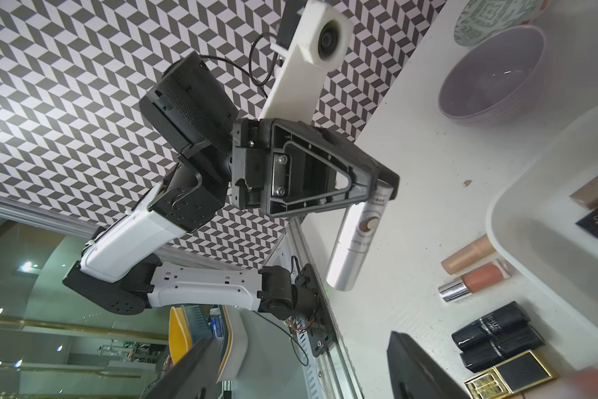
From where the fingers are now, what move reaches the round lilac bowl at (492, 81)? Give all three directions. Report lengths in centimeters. right by 28.8 / up by 9.9 / forward by 31.0
